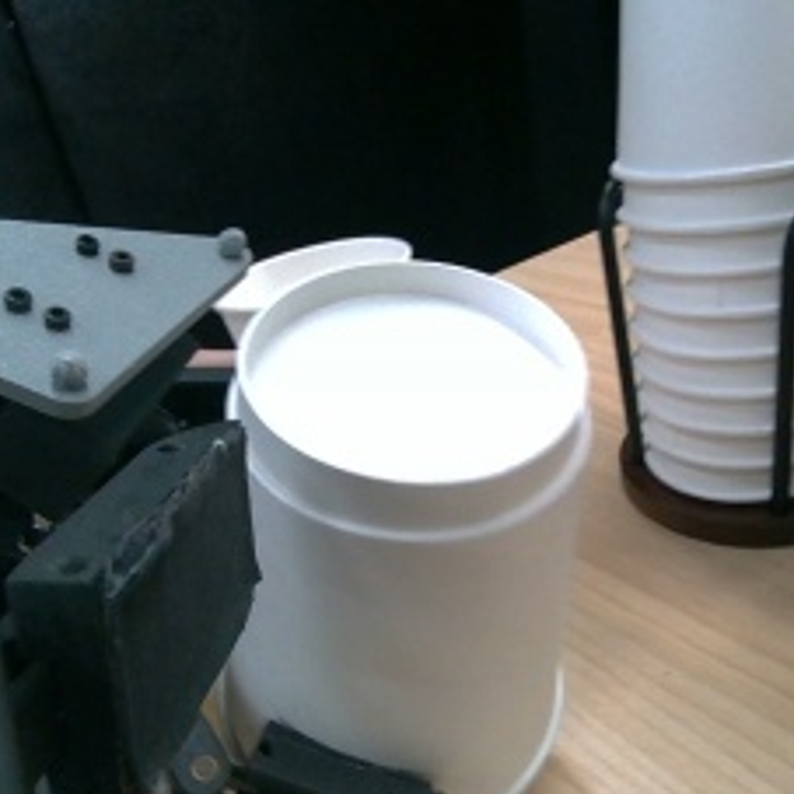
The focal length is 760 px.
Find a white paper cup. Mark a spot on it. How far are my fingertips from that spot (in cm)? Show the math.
Where the fingertips would meet: pixel (530, 463), depth ≈ 11.2 cm
White paper cup: pixel (414, 369), depth ≈ 13.4 cm
Ahead = object depth − fingertip depth = 13.4 − 11.2 = 2.2 cm
Right of the fingertips ≈ -1.9 cm
Down from the fingertips ≈ -1.5 cm
Distance = √(ahead² + right² + down²) = √(2.2² + (-1.9)² + (-1.5)²) = 3.3 cm
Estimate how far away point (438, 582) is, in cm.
12.2
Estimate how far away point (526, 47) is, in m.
1.396
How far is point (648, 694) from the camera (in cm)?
23.6
